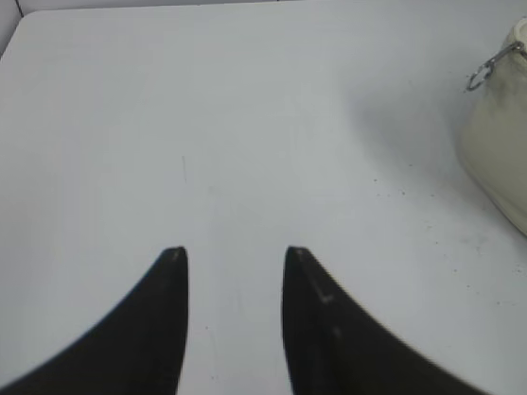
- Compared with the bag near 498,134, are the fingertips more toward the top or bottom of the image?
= bottom
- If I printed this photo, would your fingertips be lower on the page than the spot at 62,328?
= no
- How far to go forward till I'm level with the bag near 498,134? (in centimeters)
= 28.0
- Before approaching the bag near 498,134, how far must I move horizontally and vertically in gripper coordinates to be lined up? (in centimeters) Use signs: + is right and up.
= (22.9, -5.4)
